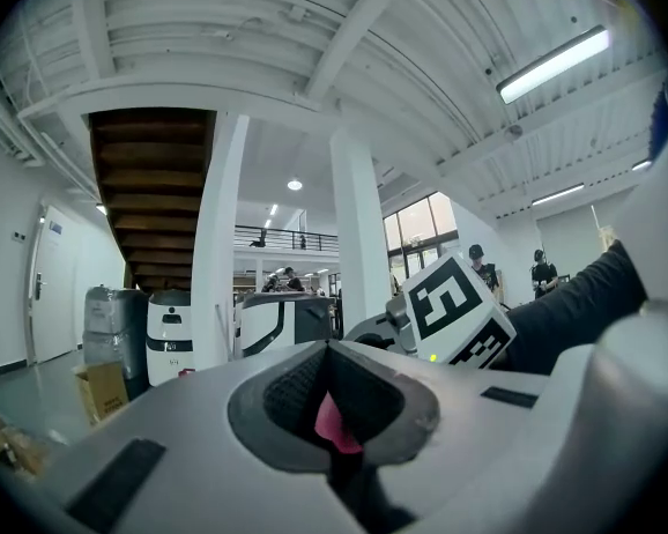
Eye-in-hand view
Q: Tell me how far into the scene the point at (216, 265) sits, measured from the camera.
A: 87.4 centimetres
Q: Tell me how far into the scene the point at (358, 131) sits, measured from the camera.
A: 120.2 centimetres
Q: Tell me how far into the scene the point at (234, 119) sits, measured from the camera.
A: 91.8 centimetres
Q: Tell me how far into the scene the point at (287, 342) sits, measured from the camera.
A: 116.8 centimetres
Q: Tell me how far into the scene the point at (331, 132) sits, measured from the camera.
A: 126.7 centimetres
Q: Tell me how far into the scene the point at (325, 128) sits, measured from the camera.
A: 122.6 centimetres
